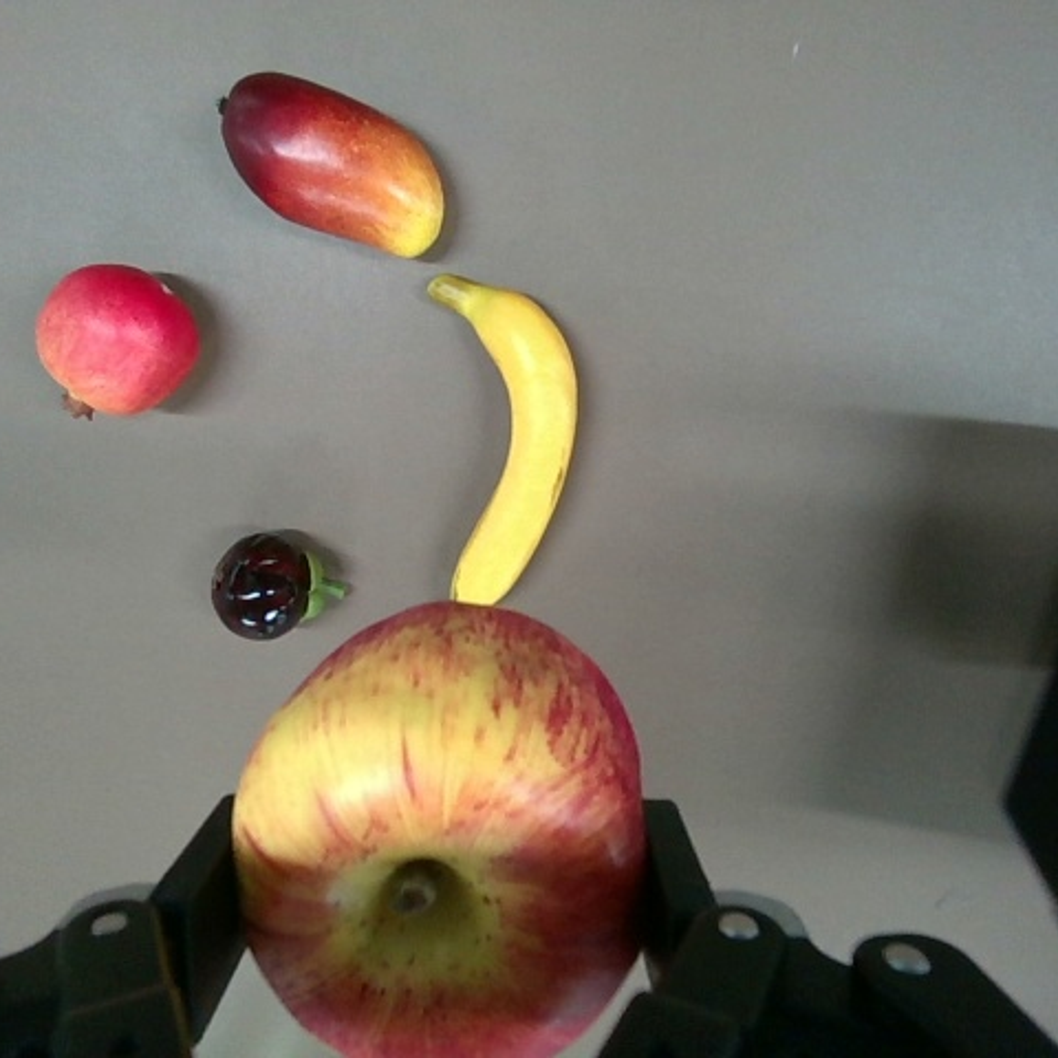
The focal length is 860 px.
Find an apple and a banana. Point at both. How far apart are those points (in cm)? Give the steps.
Apple: pixel (441, 825), depth: about 12.3 cm
Banana: pixel (521, 336), depth: about 45.0 cm
Difference in the image plane: about 14.9 cm
Depth difference = 45.0 - 12.3 = 32.7 cm
Distance = sqrt(difference in the image plane^2 + depth difference^2) = sqrt(14.9^2 + 32.7^2) = 35.9 cm
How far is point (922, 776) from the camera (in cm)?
54.2
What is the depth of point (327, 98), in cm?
41.6
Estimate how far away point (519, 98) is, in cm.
44.9
